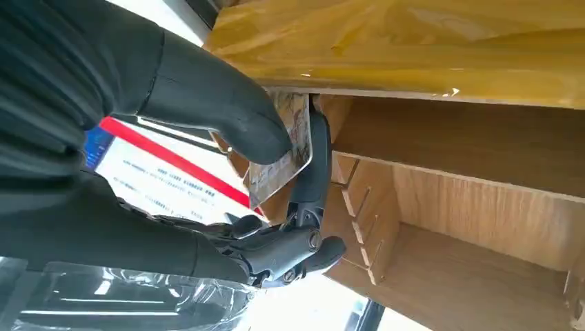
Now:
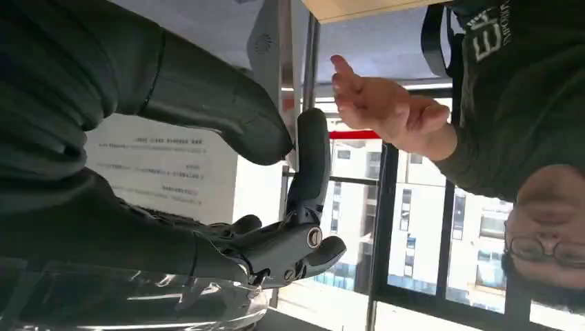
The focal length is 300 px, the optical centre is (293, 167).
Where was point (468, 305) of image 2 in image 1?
out of view
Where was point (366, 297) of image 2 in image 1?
out of view
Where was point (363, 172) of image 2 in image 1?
hidden
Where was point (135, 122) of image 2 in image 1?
hidden
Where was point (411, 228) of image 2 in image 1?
out of view
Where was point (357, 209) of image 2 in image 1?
[339, 317]
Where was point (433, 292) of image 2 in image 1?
out of view
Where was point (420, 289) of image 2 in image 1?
out of view
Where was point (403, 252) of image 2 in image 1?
out of view
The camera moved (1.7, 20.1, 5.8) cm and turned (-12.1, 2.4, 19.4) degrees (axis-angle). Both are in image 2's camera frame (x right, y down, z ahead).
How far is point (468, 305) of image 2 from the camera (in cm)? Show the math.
Match in image 1: out of view, so can't triangulate
Estimated depth ≈ 278.6 cm
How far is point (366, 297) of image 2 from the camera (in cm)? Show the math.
Match in image 1: out of view, so can't triangulate
Estimated depth ≈ 326.9 cm
